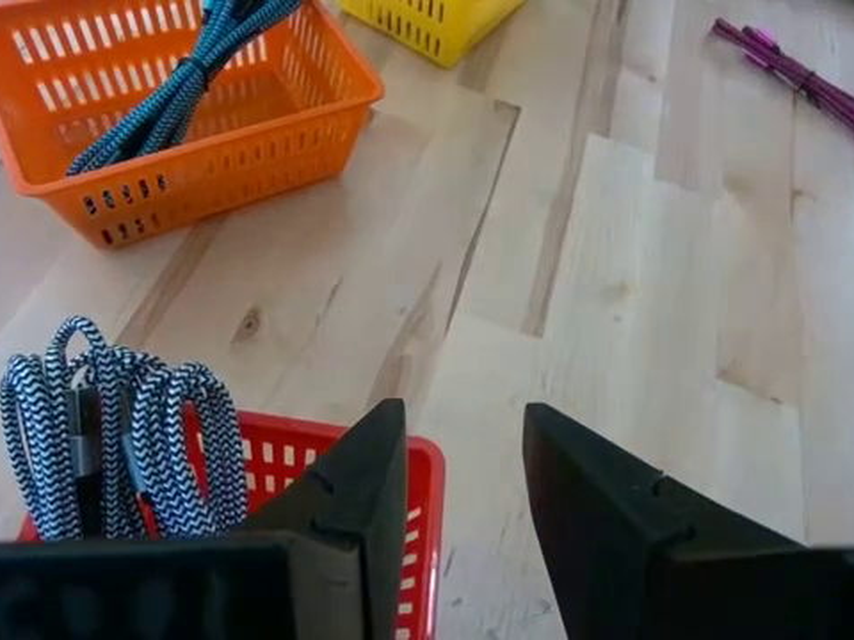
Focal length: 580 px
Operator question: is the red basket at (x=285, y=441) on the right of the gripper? No.
